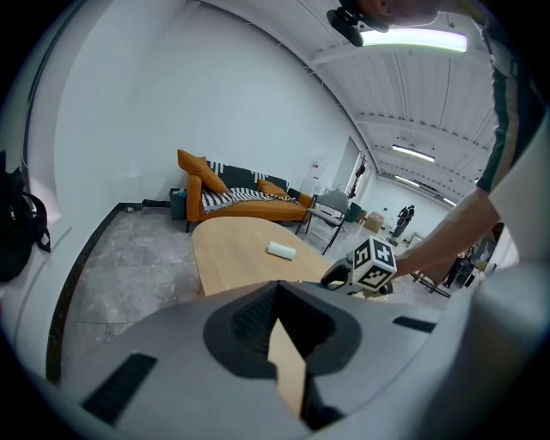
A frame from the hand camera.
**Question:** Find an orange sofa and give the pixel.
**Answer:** <250, 209>

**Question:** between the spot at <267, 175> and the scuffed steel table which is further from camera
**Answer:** Scuffed steel table not found

